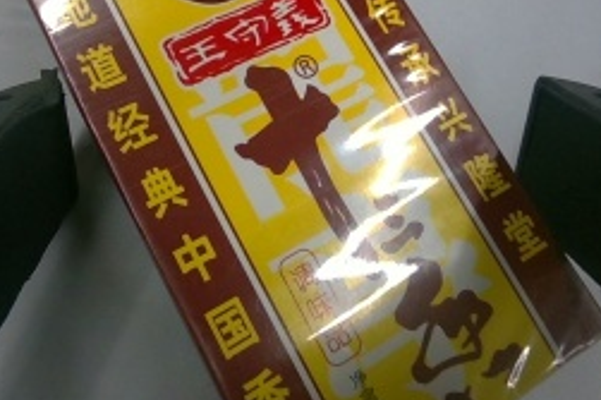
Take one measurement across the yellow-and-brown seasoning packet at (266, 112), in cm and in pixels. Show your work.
Physical span ≈ 5.7 cm
Edges: (127, 200), (413, 21)
Apparent span = sqrt((413 - 127)^2 + (200 - 21)^2) = 337 px
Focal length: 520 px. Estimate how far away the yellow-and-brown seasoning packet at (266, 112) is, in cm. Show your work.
Depth = focal length * physical span / apparent span = 520 * 5.7 / 337 = 8.8 cm
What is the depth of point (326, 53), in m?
0.087
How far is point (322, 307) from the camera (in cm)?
7.6
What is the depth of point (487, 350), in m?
0.078
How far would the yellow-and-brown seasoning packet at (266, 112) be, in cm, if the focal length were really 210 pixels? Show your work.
Depth = focal length * physical span / apparent span = 210 * 5.7 / 337 = 3.6 cm
